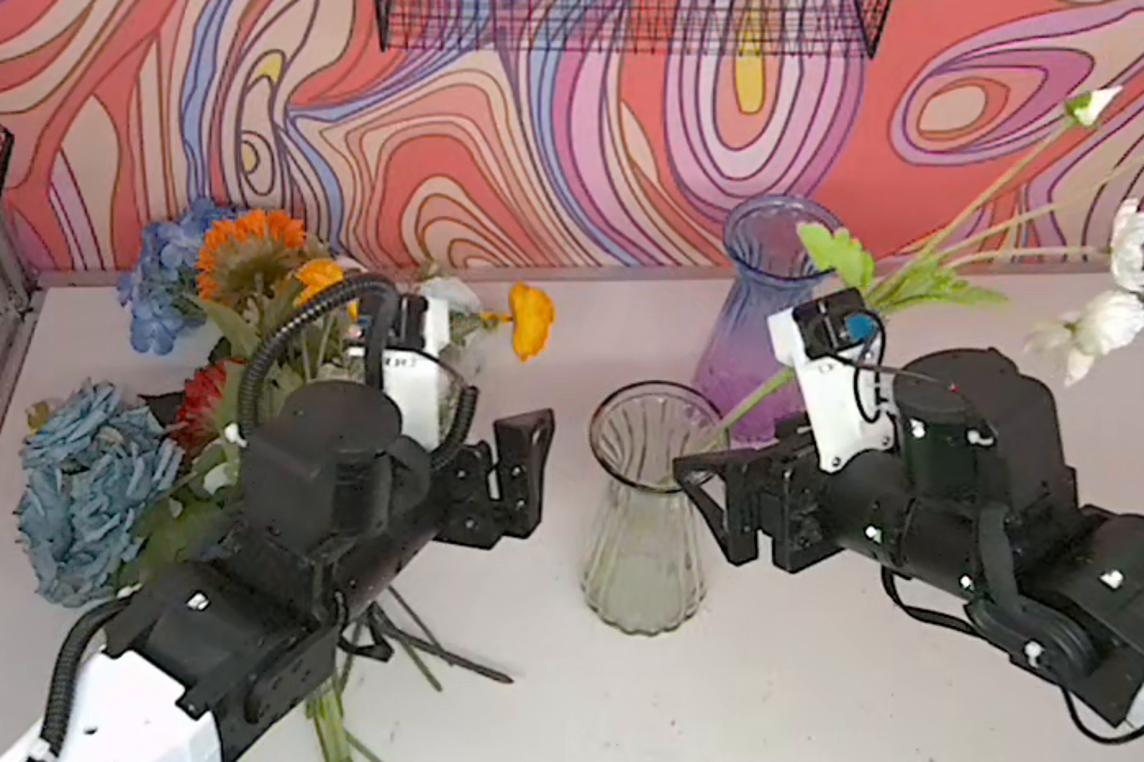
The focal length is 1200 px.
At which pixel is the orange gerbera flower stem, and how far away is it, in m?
(238, 254), 0.995 m
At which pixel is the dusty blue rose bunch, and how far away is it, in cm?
(94, 472), 90.9 cm
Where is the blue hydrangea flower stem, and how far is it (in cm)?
(158, 289), 112.6 cm
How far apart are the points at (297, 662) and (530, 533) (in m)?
0.18
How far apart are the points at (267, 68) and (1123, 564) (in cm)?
84.8
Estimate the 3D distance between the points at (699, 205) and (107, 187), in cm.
59.6
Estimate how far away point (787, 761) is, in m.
0.91
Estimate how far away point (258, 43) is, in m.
1.08
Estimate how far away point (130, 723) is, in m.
0.50
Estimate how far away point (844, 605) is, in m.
1.00
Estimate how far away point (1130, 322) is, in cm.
66.5
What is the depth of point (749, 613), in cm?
98.1
